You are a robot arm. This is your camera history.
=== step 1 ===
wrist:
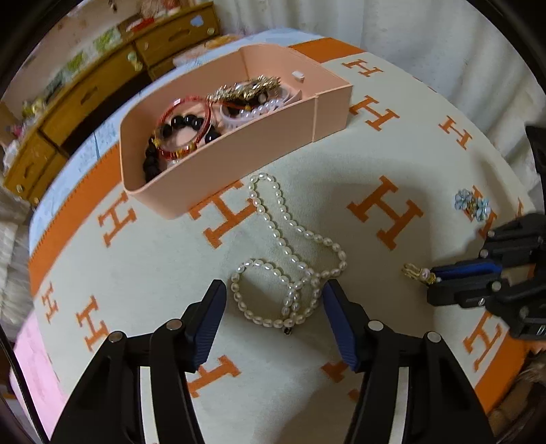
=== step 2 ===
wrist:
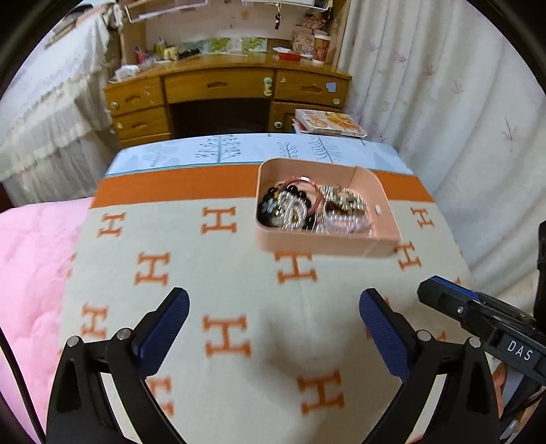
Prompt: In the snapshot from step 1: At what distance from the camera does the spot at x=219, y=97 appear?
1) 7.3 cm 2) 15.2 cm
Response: 2

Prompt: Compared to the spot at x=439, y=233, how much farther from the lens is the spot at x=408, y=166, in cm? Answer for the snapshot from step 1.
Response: 2.1 cm

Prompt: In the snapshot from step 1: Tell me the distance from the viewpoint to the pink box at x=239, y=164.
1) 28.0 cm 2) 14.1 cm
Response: 2

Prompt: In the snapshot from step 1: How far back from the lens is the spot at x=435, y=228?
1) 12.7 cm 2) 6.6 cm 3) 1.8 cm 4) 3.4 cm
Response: 1

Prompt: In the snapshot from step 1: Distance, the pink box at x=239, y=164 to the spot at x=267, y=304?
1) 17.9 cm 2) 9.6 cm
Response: 2

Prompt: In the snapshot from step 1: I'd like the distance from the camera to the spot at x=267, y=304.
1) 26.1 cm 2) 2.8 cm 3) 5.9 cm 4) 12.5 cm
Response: 4

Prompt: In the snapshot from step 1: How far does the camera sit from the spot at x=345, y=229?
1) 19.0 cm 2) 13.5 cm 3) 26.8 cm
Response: 2

